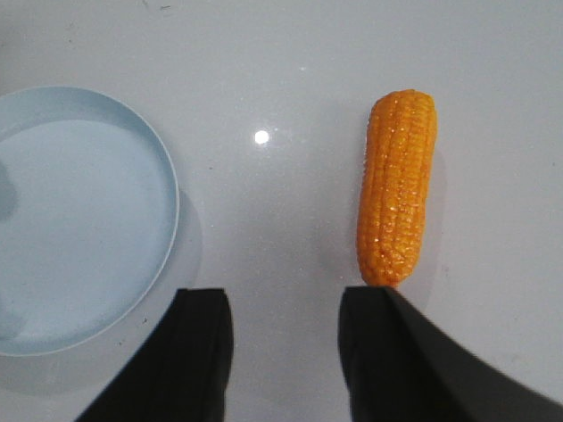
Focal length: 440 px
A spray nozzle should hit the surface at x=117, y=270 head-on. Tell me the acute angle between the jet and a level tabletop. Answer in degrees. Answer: 89
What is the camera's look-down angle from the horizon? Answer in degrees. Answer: 67
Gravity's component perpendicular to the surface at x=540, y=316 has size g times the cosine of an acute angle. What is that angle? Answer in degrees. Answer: 0
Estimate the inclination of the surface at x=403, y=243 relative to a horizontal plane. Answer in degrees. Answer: 23
